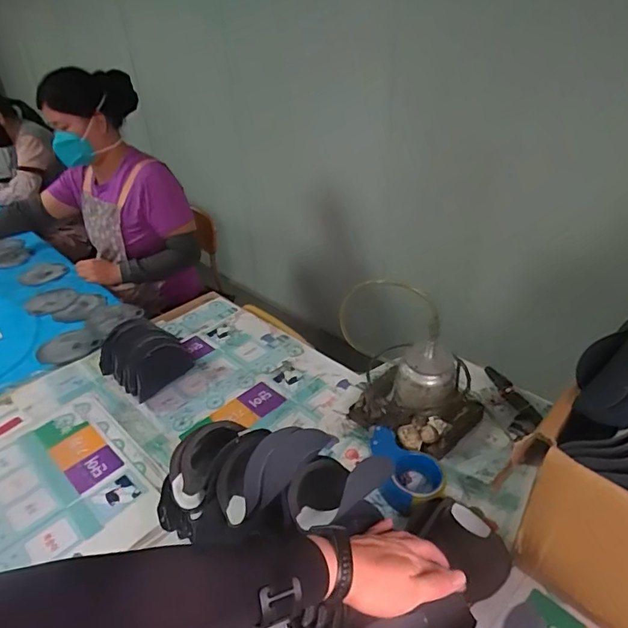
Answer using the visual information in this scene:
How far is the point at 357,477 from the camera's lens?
545 mm

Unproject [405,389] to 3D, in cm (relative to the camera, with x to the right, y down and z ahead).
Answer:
(17.2, 14.1, 89.3)

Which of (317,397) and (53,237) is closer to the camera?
(317,397)

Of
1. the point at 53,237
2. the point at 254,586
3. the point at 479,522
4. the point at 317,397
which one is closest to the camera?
the point at 254,586

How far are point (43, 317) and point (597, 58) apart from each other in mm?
1766

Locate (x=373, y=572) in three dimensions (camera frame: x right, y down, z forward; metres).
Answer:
(0.054, 0.232, 0.428)

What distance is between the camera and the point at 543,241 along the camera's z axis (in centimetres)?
180.2

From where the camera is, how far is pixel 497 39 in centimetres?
143.2

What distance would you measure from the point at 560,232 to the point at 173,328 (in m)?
1.42

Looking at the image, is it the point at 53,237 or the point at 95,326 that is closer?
the point at 95,326

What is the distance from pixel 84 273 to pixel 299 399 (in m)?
0.94

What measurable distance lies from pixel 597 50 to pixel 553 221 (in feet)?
1.90

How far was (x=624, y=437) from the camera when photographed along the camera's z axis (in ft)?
1.76

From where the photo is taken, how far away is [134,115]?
152.0 cm

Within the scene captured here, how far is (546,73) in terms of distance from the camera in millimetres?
1442

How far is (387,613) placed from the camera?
1.393ft

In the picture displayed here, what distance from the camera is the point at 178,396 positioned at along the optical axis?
1.06 metres

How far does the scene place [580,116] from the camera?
1.52 meters

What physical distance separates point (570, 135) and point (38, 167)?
2319 mm

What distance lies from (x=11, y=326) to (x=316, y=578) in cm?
131.8

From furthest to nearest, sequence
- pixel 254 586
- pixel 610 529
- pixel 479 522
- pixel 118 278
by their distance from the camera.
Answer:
pixel 118 278
pixel 479 522
pixel 610 529
pixel 254 586

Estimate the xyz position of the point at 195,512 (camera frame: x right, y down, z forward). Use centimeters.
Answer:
(-15.8, 26.5, 63.6)

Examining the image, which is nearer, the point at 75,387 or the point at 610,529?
the point at 610,529
